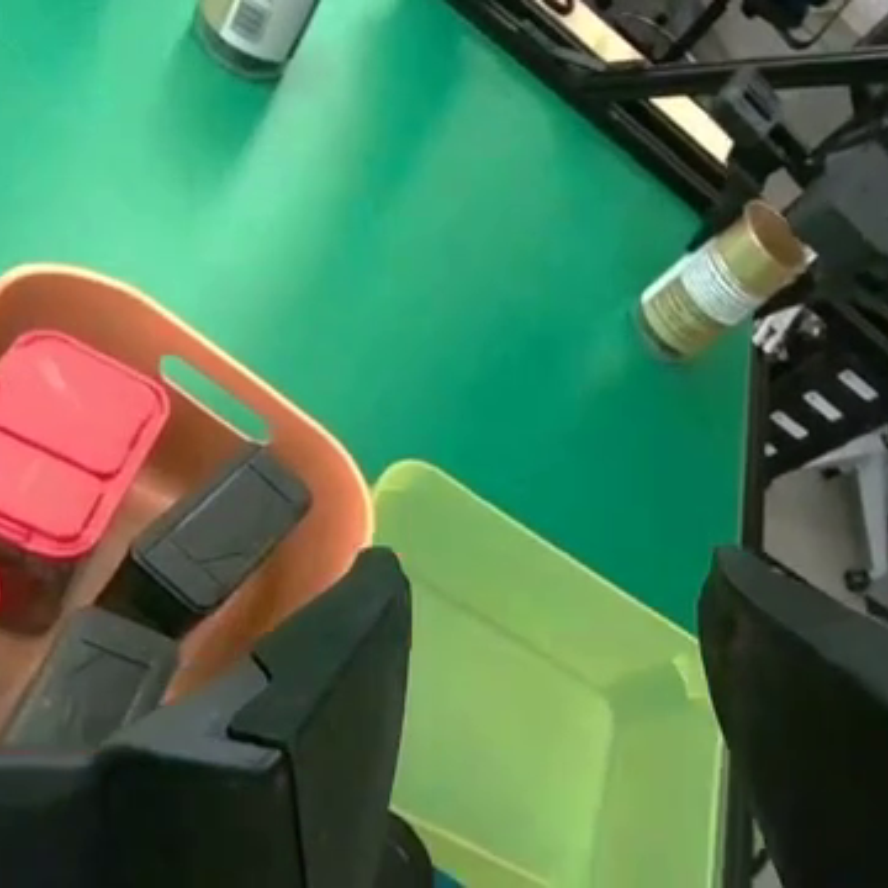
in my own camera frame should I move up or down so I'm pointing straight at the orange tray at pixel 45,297 up
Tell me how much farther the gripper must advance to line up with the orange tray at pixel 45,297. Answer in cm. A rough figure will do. 16
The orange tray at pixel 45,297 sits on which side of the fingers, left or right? left
